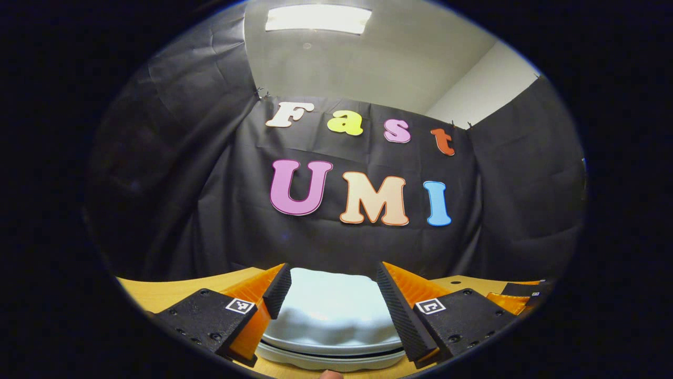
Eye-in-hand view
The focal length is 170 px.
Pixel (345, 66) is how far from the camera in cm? 159.6 cm
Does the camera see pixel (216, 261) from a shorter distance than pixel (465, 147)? yes
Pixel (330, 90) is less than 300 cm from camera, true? yes
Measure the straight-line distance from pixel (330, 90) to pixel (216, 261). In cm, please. 256.5 cm
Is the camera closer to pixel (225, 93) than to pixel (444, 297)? no
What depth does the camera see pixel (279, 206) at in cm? 69.4 cm
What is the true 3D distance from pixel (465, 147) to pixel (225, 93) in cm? 160.6 cm
